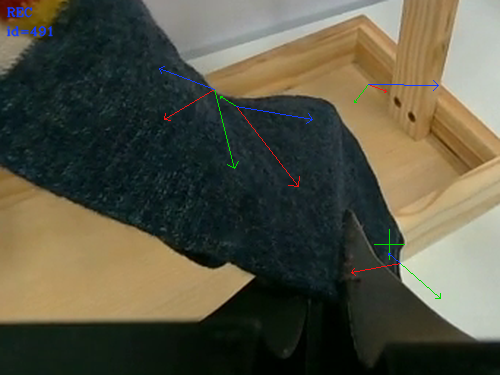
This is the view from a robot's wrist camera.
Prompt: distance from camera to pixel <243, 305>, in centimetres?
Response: Around 8.9 centimetres.

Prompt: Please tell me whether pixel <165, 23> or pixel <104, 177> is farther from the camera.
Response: Pixel <165, 23>.

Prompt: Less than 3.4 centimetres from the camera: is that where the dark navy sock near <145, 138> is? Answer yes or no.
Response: No.

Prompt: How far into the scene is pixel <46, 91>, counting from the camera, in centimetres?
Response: Around 7.8 centimetres.

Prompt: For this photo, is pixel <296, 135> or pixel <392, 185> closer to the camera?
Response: Pixel <296, 135>.

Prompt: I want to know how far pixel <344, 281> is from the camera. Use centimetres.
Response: Around 9.8 centimetres.

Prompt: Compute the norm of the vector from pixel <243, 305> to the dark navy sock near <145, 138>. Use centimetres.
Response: Around 2.9 centimetres.

